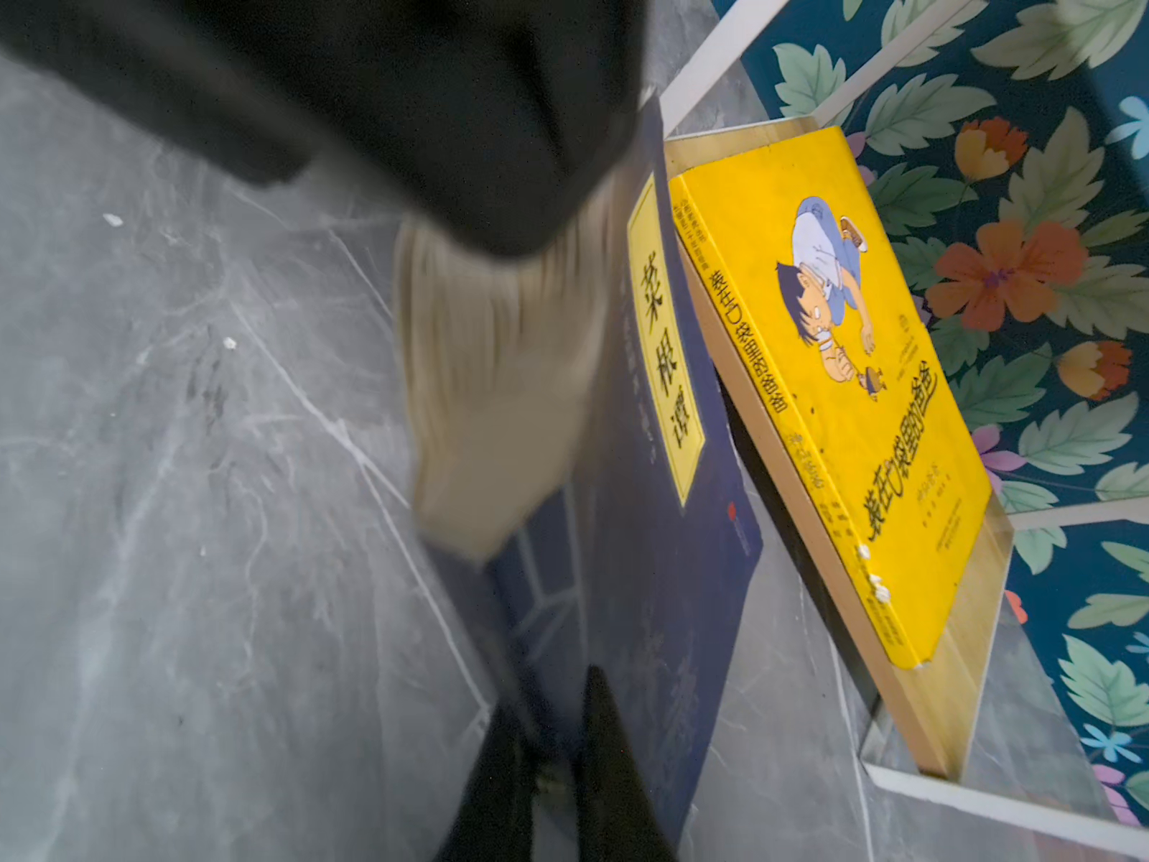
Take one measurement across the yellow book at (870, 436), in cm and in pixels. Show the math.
Physical size ~ 21.0 cm
Opposite edges: (747, 152), (947, 614)
Apparent size = sqrt((947 - 747)**2 + (614 - 152)**2) = 503 px
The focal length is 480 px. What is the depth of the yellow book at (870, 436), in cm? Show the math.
Depth = focal length * physical size / apparent size = 480 * 21.0 / 503 = 20.0 cm
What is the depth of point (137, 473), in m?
0.12
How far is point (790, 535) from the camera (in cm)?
24.9
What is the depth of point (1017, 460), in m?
0.38
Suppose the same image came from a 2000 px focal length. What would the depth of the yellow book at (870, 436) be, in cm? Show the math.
Depth = focal length * physical size / apparent size = 2000 * 21.0 / 503 = 83.5 cm
